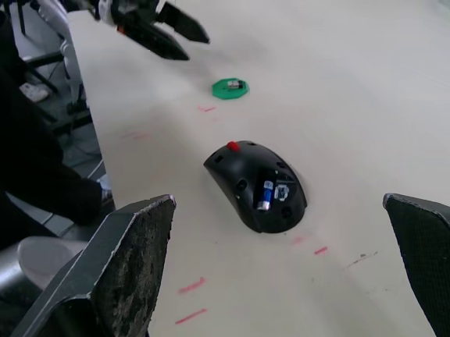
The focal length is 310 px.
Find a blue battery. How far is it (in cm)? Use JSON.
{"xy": [264, 203], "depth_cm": 24.1}
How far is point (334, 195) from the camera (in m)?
0.27
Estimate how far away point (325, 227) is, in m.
0.24
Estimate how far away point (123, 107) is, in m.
0.39
